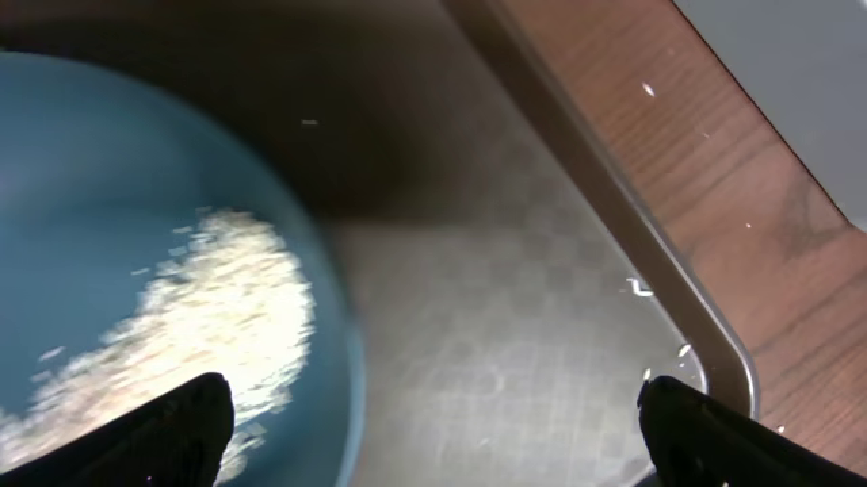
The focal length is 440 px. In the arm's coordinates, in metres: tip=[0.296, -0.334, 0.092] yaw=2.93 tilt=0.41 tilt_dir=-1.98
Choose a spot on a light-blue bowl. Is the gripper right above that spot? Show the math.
Light-blue bowl: at (118, 161)
Where the gripper would land: (414, 309)
Offset right in the picture ≈ -0.121 m
Offset up in the picture ≈ 0.061 m
Picture right, in the arm's axes = (cos(yaw), sin(yaw)) = (cos(2.93), sin(2.93)) = (-0.978, 0.210)
Picture up, in the arm's axes = (-sin(yaw), cos(yaw)) = (-0.210, -0.978)
Move = offset right × picture right + offset up × picture up = -0.121 × (-0.978, 0.210) + 0.061 × (-0.210, -0.978) = (0.106, -0.085) m
Target = tip + move = (0.296, -0.334) + (0.106, -0.085) = (0.402, -0.419) m
Length of the move = √(0.106² + (-0.085)²) = 0.136 m
Lined up (within 0.02 m)? 0.136 ≥ 0.02, so no
